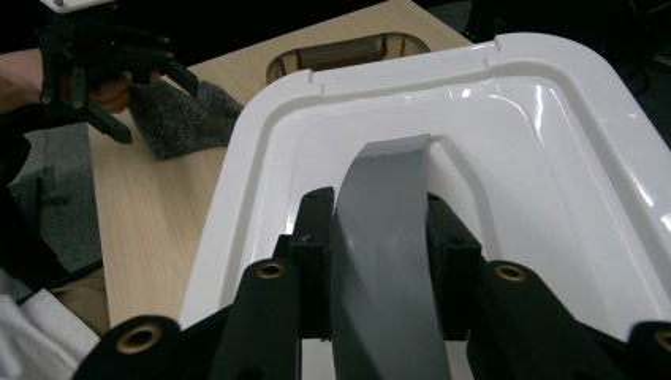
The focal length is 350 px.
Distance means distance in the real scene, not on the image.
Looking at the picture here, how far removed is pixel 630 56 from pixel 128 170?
1942mm

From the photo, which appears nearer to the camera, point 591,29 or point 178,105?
point 178,105

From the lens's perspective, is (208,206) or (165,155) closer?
(208,206)

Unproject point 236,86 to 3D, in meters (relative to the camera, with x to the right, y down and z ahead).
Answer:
(-0.156, -0.163, 0.541)

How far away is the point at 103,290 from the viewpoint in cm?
43.4

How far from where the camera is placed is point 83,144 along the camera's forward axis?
1.46 metres

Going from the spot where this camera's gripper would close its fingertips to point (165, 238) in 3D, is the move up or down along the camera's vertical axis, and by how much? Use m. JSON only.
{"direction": "down", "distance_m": 0.048}

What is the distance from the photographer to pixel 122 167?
17.87 inches

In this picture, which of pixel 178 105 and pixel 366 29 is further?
pixel 366 29

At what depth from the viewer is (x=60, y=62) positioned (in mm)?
323

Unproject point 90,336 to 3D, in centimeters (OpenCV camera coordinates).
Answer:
(-28.4, 17.0, 39.7)

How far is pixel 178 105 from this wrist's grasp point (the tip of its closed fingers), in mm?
396

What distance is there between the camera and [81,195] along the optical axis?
1295 millimetres

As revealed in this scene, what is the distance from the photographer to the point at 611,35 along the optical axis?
142.0 cm

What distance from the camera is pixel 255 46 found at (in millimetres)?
605

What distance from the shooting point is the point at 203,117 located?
1.433ft

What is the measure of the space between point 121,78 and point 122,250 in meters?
0.19

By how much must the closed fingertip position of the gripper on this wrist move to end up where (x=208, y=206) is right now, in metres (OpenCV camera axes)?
(-0.160, 0.013, 0.296)

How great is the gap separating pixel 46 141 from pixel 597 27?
7.668ft

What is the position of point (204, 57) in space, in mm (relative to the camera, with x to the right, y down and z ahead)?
(-274, -277, 720)

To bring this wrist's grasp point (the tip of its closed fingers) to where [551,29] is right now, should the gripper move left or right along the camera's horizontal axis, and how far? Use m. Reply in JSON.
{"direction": "right", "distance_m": 0.926}

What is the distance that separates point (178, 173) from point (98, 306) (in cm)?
18.9

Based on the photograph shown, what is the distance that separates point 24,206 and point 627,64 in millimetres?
2513

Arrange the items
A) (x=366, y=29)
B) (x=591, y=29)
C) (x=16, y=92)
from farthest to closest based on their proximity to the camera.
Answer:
(x=591, y=29)
(x=366, y=29)
(x=16, y=92)

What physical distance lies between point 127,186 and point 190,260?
0.15 meters

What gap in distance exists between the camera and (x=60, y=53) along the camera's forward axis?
31.9cm

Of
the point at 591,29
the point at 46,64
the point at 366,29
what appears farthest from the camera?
the point at 591,29
